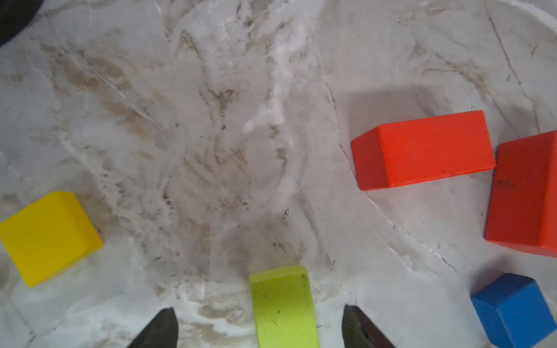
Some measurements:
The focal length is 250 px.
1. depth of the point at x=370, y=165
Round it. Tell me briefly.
Approximately 14 cm.
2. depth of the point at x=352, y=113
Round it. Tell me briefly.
Approximately 15 cm.
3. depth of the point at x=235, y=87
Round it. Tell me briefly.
Approximately 14 cm.
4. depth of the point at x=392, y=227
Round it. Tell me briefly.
Approximately 15 cm.
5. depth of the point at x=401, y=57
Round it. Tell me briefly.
Approximately 17 cm.
